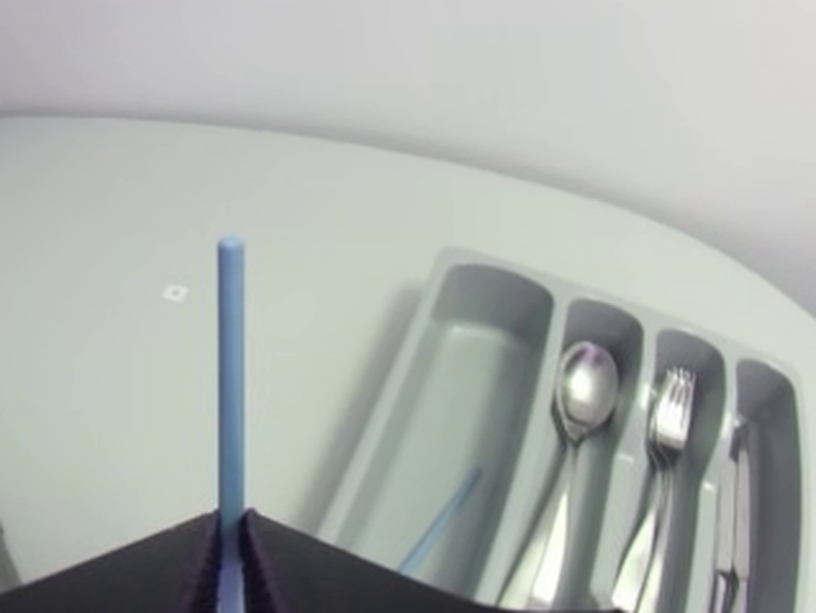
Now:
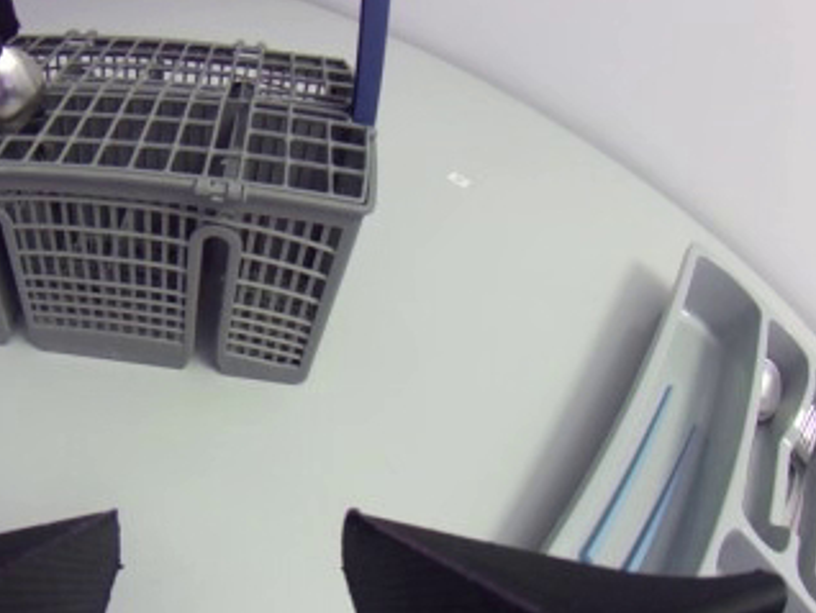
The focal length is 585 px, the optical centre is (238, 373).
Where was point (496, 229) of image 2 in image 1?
[211, 336]
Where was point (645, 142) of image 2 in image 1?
[411, 112]
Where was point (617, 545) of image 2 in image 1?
out of view
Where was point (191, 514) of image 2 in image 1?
out of view
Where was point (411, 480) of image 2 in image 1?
out of view
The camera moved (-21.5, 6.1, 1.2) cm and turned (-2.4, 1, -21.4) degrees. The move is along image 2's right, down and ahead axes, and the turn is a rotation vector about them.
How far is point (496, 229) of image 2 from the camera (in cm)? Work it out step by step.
Same point in image 1: (211, 336)
Lens distortion: too large to triangulate
Estimated depth ≈ 41.7 cm
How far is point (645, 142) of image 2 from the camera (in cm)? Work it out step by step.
Same point in image 1: (411, 112)
Lens distortion: too large to triangulate
Estimated depth ≈ 51.8 cm
